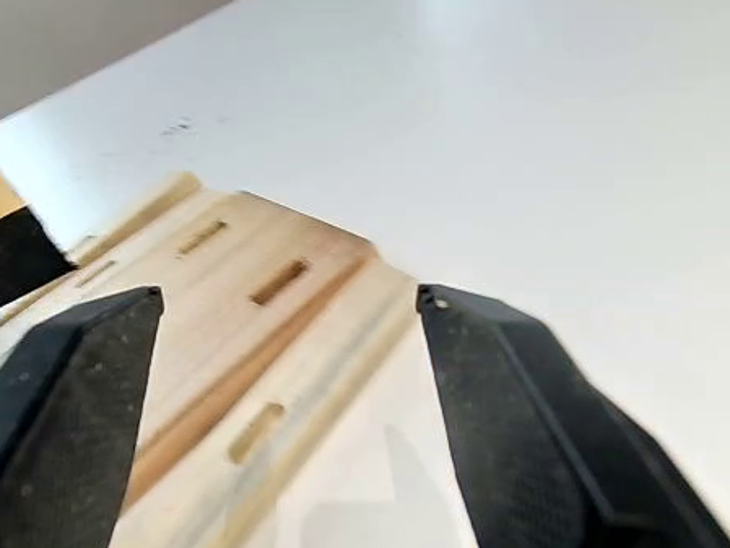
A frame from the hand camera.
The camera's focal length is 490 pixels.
Question: Point (521, 335) is how far from the camera?
Answer: 2.9 inches

Question: Tell me how far into the scene point (381, 306) sits, measured from the camera.
Answer: 8.7 inches

Question: How far away does point (288, 400) sit from the point where this was shot?
Answer: 7.8 inches

Question: Looking at this photo, is point (272, 223) farther from the camera than point (57, 472)? Reply YES or NO.
Answer: YES

Question: Depth to point (247, 332), please.
Answer: 8.8 inches

Question: Give me the depth of point (306, 381).
Answer: 8.0 inches

